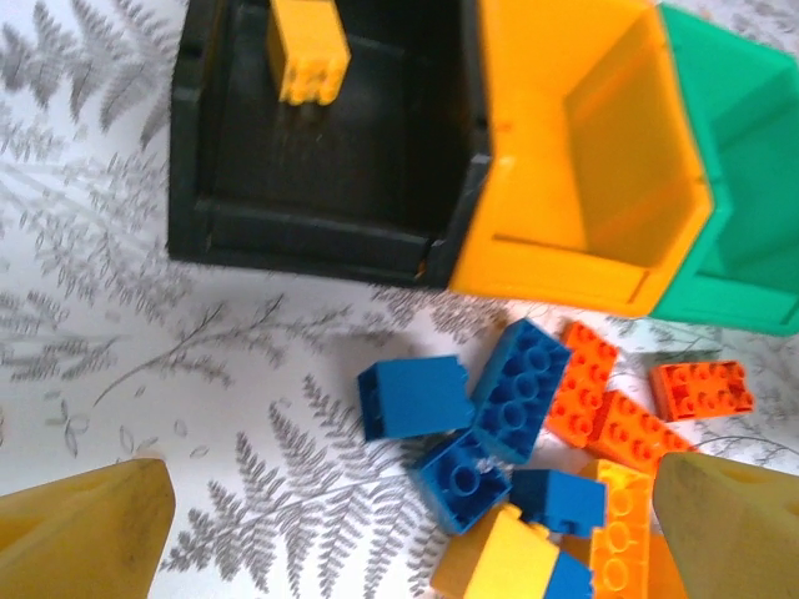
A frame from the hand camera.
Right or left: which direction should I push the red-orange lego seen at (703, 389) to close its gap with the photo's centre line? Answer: left
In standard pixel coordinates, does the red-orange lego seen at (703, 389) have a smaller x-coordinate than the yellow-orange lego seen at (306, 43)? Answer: no
